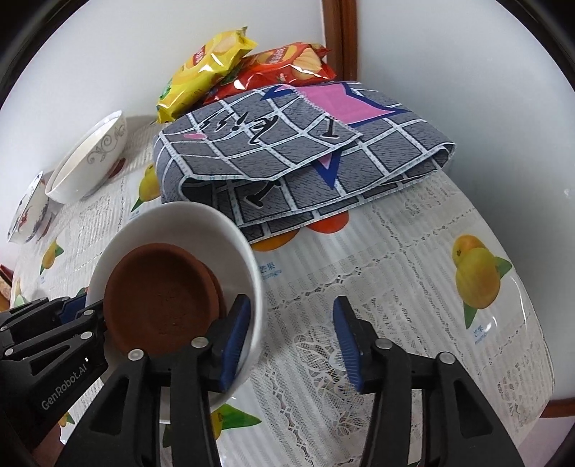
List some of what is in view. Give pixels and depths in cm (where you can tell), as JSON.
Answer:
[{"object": "patterned white bowl", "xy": [86, 162]}, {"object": "blue-patterned bowl", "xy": [29, 212]}, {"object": "brown clay dish", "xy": [162, 295], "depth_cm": 11.2}, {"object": "folded grey checked cloth", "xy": [298, 158], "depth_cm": 16.0}]

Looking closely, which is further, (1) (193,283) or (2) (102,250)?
(2) (102,250)

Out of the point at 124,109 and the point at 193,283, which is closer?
the point at 193,283

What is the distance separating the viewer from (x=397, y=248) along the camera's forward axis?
152mm

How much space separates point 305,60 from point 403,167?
203mm

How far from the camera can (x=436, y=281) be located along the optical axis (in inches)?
5.42

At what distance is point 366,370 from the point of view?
65 mm

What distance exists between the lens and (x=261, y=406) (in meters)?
0.11

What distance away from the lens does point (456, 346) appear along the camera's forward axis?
112mm

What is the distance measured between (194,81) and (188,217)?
0.25 metres

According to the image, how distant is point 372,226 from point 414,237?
0.04m

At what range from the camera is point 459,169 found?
0.874 feet

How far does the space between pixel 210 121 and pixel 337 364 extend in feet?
0.80

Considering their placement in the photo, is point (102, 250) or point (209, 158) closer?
point (209, 158)

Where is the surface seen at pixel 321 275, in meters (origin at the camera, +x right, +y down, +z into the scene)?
(0.020, 0.020, 0.150)

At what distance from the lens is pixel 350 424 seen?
0.328 feet

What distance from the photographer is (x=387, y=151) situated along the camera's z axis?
159 mm

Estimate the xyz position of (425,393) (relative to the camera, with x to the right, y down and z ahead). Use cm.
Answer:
(5.0, 5.5, 5.8)
